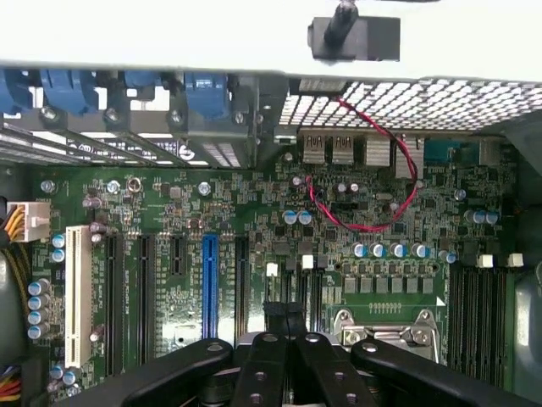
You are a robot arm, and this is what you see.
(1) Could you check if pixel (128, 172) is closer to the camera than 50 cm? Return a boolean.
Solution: true
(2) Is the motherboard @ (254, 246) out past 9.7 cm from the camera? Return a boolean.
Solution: true
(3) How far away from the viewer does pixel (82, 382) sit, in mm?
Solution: 216 mm
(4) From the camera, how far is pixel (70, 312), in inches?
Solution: 8.0 in
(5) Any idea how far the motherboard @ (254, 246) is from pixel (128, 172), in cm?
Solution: 9.5 cm
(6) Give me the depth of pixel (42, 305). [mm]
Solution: 208 mm
